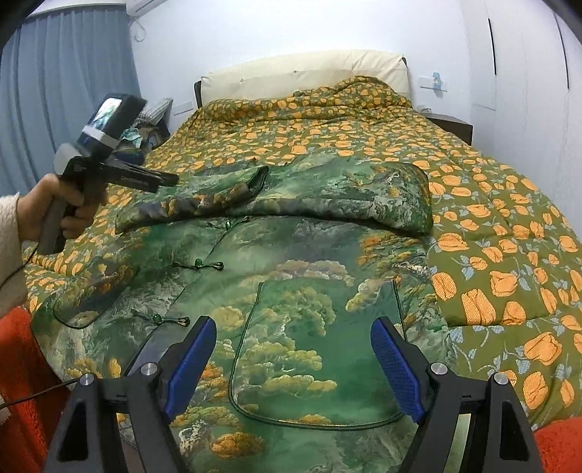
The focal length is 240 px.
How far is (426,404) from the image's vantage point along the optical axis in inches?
2.19

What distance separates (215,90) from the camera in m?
1.748

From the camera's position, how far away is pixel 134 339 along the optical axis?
20.0 cm

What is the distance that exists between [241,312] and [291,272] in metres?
0.072

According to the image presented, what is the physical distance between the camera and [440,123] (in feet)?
4.495

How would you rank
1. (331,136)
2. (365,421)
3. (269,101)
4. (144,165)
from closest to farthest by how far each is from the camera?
1. (365,421)
2. (331,136)
3. (144,165)
4. (269,101)

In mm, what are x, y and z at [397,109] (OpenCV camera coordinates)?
(691, -848, 1299)

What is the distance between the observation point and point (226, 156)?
2.628ft

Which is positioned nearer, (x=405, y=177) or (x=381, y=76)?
(x=405, y=177)

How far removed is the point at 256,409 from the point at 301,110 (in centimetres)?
147.5

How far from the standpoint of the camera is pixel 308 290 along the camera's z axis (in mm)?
234

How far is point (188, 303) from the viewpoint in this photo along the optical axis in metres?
0.245

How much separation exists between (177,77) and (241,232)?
248.3 cm

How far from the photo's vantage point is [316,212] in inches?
13.76

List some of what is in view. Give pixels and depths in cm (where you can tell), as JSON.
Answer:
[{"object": "dark nightstand", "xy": [454, 125], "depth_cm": 134.5}, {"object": "orange-red blanket", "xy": [13, 377]}, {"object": "quilt", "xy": [502, 238]}, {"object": "large green padded jacket", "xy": [300, 257], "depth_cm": 28.5}, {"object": "cream headboard", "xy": [304, 75], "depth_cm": 154.1}]

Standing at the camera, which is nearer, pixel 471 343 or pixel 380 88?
pixel 471 343

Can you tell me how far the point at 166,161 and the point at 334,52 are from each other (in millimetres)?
1502

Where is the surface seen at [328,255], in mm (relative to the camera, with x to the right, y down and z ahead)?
(44, 22, 282)
